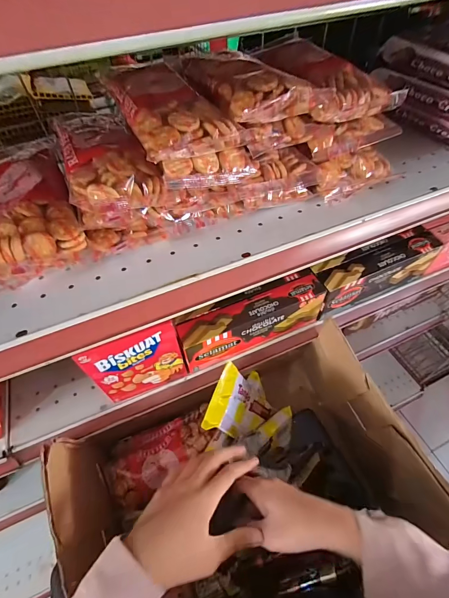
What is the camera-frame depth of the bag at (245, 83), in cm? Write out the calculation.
Edge pixels: (177, 57), (308, 114)
Physical size across the view ~ 13.1 cm
Size in pixels = sqrt((308 - 177)**2 + (114 - 57)**2) = 143 px
Focal length ~ 310 px
Distance = focal length * physical size / size in pixels = 310 * 13.1 / 143 = 28.4 cm
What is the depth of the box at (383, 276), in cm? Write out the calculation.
Edge pixels: (324, 287), (448, 238)
Physical size across the view ~ 21.2 cm
Size in pixels = sqrt((448 - 324)**2 + (287 - 238)**2) = 133 px
Distance = focal length * physical size / size in pixels = 310 * 21.2 / 133 = 49.4 cm
